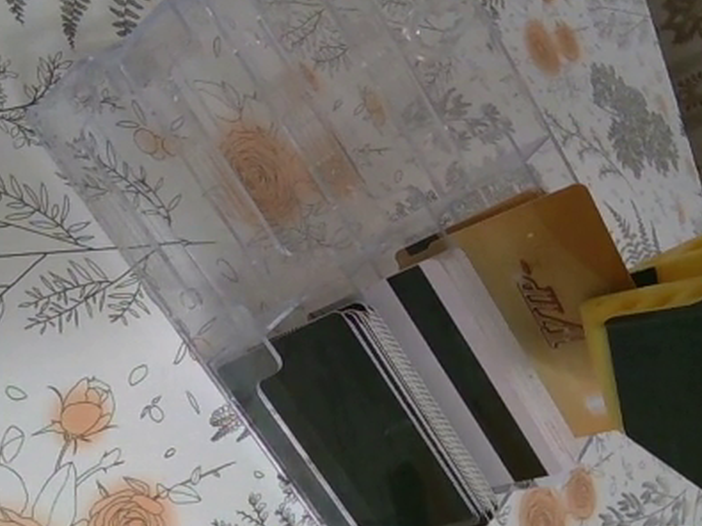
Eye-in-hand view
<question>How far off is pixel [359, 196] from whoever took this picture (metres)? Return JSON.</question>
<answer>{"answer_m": 0.317}</answer>
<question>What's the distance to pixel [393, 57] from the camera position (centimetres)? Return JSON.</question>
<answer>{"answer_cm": 36.5}</answer>
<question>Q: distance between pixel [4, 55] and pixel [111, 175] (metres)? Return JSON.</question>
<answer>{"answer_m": 0.050}</answer>
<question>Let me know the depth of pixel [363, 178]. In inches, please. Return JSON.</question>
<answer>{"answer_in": 12.7}</answer>
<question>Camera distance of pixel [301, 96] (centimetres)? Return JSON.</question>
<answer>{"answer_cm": 30.8}</answer>
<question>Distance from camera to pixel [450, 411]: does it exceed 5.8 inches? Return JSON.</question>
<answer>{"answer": true}</answer>
